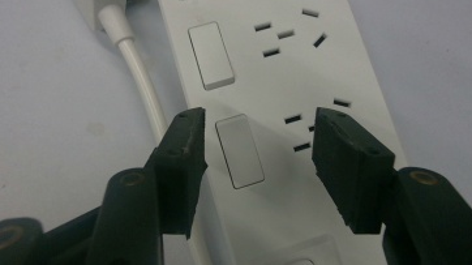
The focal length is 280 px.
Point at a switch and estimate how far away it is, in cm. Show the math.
Pixel: (234, 127)
Endpoints: (230, 117), (249, 184)
Size in pixels = √((249 − 230)² + (184 − 117)²) = 70 px
True size ≈ 2.9 cm
Depth = focal length × true size / size in pixels = 280 × 2.9 / 70 = 11.6 cm
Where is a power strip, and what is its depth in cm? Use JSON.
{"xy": [274, 63], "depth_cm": 12.7}
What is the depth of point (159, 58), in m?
0.151
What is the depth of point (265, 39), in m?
0.129
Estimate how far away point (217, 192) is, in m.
0.119
